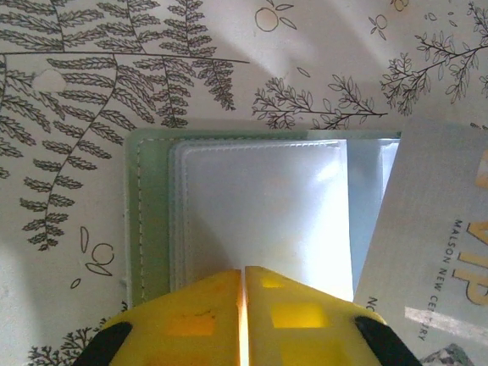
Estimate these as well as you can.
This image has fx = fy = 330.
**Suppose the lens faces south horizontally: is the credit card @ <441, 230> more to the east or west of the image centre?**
West

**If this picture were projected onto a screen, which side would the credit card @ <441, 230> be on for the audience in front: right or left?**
Right

